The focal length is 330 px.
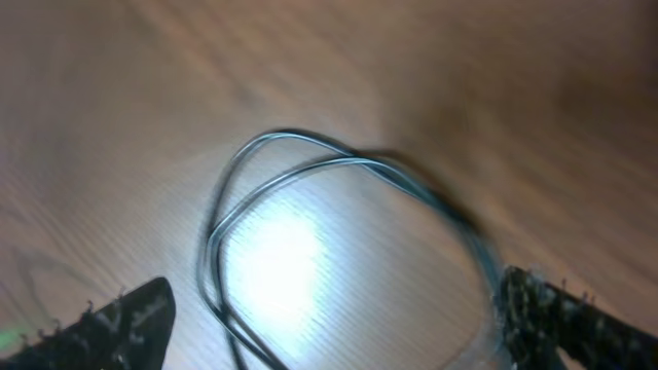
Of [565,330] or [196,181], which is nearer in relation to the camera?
[565,330]

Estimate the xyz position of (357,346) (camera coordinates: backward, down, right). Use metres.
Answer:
(-0.203, 0.100, 0.019)

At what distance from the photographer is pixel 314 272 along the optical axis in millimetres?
202

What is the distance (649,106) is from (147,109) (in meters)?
0.268

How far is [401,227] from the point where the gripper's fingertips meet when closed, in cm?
9.9

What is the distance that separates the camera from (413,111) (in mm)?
173

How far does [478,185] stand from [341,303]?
10.4 centimetres

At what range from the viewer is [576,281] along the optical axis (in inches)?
6.51

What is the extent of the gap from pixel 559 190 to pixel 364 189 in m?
0.096

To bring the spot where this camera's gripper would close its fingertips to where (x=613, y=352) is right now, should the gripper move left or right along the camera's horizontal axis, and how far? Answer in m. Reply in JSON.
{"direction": "right", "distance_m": 0.051}

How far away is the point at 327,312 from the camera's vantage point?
0.204m

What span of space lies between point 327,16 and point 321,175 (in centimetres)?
8.5

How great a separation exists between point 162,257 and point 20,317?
168mm

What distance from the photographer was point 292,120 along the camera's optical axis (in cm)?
19.0

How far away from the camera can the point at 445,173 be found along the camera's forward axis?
0.173 meters

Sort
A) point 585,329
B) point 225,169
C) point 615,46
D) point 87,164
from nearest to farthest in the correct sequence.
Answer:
point 585,329 < point 615,46 < point 225,169 < point 87,164

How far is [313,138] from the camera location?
18.9 cm

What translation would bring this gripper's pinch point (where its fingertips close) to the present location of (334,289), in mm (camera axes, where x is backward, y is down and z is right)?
(-106, 29, 5)

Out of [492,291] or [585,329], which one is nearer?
[585,329]

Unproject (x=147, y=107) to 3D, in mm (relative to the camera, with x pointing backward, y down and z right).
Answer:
(-215, -49, -115)

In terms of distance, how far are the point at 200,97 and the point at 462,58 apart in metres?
0.149

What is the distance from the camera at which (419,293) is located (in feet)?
0.614

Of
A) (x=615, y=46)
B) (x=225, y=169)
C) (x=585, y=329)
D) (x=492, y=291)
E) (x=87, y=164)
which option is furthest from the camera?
(x=87, y=164)

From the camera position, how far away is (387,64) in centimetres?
17.2

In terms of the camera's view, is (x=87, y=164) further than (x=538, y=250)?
Yes

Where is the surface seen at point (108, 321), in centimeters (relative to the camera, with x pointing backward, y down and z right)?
(-7.0, 2.9, -4.6)

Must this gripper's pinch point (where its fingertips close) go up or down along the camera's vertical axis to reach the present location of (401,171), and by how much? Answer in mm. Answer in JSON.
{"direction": "up", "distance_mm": 42}
